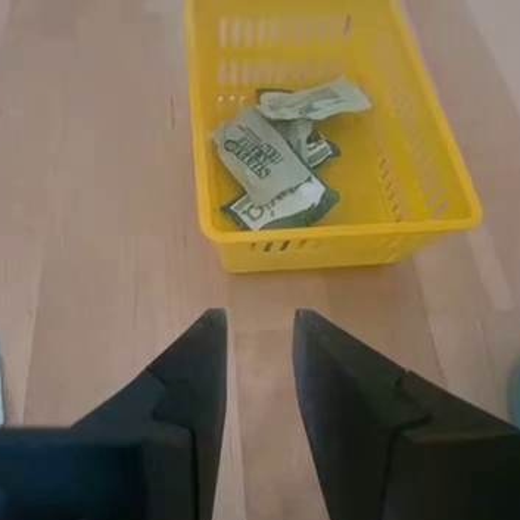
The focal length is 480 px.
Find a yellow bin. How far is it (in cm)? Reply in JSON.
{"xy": [262, 43], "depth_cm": 27.0}
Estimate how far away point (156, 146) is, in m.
0.274
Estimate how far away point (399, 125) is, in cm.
24.2
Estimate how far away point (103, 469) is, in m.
0.035
